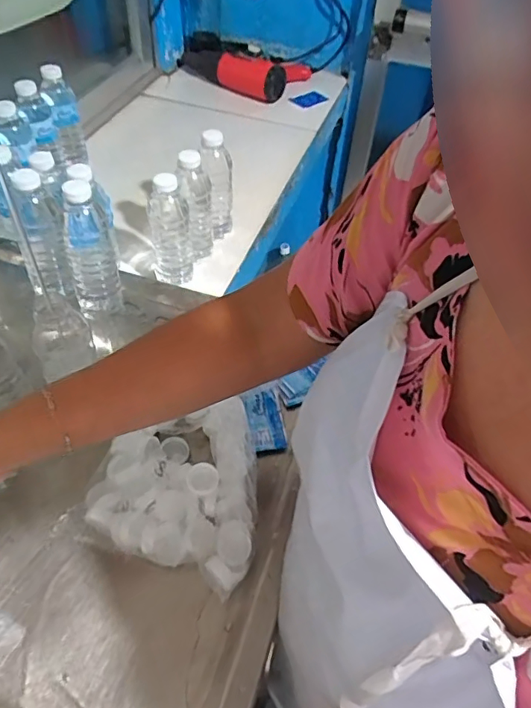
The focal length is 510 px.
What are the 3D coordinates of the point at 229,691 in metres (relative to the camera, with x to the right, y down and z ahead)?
(-0.030, 0.280, 0.426)

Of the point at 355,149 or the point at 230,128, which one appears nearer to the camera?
the point at 230,128

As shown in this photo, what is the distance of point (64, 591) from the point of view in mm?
472

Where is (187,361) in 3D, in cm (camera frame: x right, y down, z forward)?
(-6.1, 0.6, 40.3)

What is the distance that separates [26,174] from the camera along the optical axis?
0.577m

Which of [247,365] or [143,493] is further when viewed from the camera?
[143,493]

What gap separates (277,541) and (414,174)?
1.198 ft

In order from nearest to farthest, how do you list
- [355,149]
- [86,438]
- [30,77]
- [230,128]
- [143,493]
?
1. [86,438]
2. [143,493]
3. [30,77]
4. [230,128]
5. [355,149]

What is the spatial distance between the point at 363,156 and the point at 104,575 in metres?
1.256

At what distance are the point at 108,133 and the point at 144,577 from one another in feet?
2.780

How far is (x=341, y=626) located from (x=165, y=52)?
1.285m

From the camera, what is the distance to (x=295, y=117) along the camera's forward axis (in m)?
1.139

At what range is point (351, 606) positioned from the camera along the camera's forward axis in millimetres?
265

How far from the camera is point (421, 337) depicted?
0.258m

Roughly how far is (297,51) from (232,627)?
1.282m

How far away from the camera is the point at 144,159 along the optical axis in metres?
0.989

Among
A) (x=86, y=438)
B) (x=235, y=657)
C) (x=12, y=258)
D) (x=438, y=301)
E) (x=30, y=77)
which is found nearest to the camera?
(x=438, y=301)

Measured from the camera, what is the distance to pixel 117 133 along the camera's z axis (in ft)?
3.314

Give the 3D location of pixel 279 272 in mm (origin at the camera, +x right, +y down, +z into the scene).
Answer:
(11, -66, 413)

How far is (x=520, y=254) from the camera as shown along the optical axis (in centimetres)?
22.9

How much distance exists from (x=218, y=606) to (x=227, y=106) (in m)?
1.022

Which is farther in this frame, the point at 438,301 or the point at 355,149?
the point at 355,149

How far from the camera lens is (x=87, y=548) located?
495 millimetres
